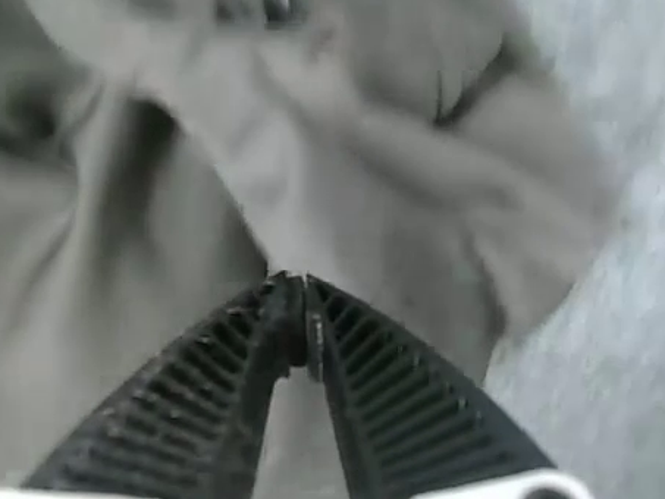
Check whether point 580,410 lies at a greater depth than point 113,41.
Yes
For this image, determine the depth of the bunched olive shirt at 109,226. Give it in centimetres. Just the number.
16.5
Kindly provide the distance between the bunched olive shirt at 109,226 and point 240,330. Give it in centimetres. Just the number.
6.4
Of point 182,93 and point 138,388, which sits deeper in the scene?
point 182,93
